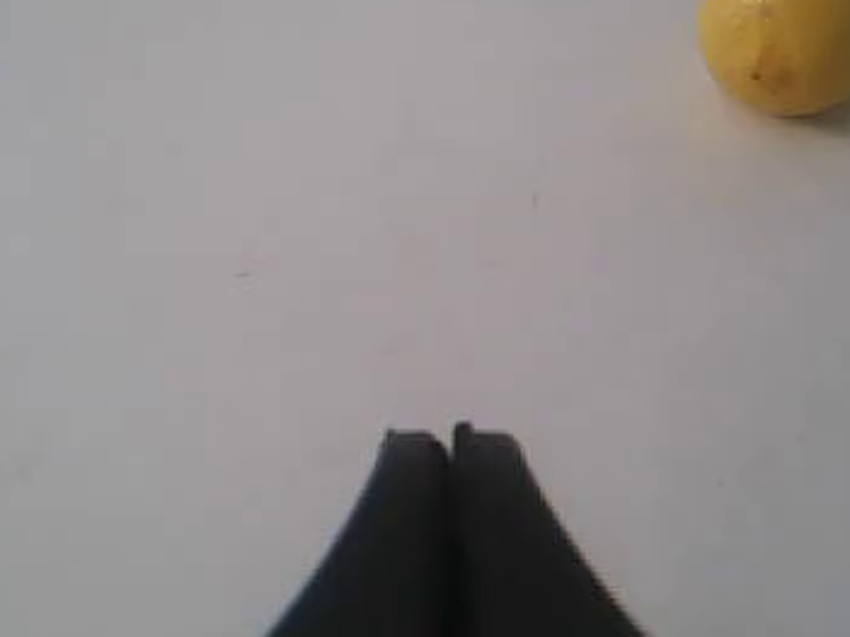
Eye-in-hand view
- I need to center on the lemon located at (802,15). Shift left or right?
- right
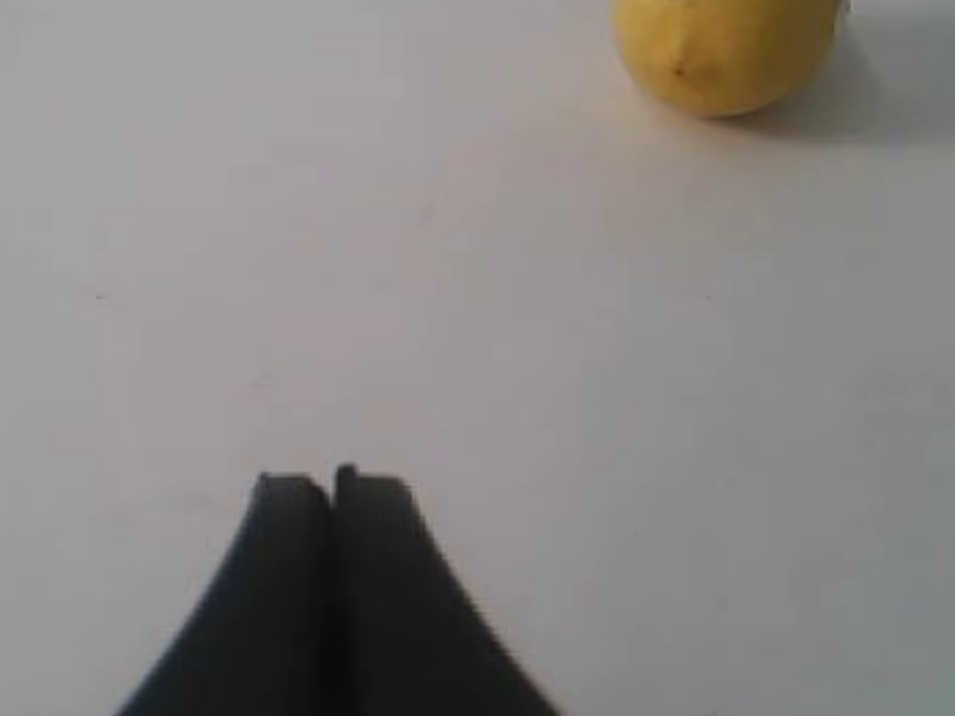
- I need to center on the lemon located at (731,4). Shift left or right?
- right
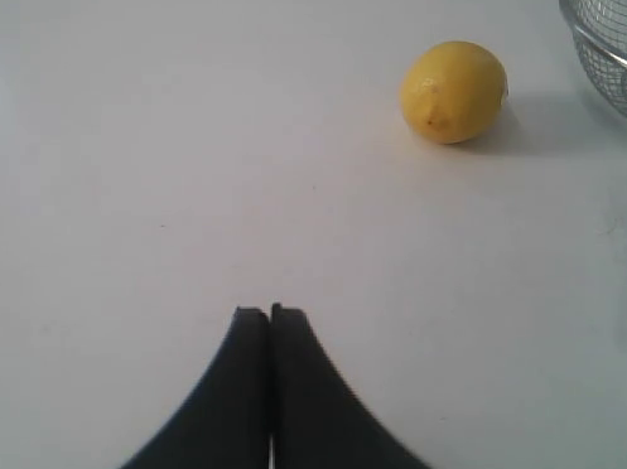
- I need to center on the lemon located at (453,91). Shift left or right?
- right
